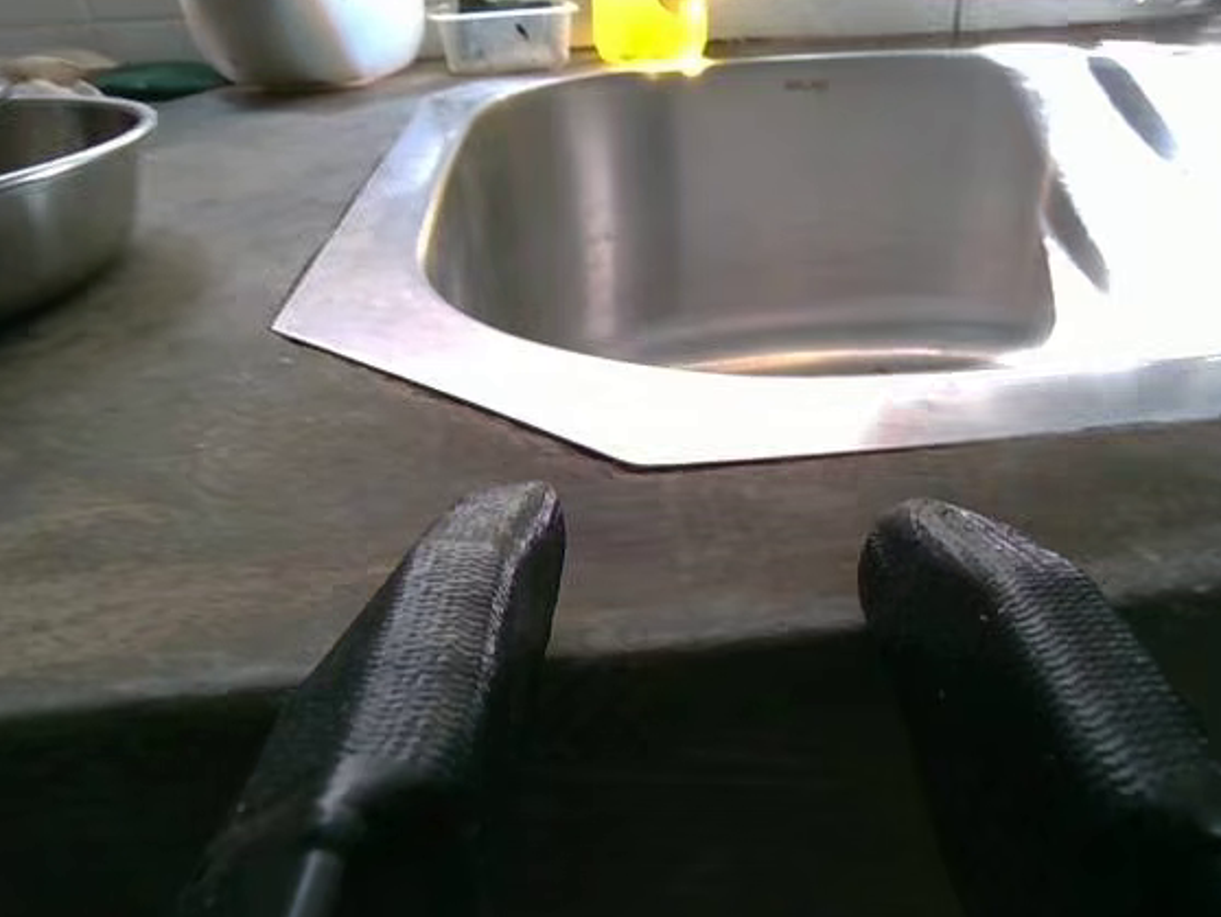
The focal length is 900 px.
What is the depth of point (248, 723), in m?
0.097
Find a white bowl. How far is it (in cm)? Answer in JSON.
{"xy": [329, 29], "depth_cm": 46.4}
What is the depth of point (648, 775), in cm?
10.8
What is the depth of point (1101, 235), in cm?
55.6
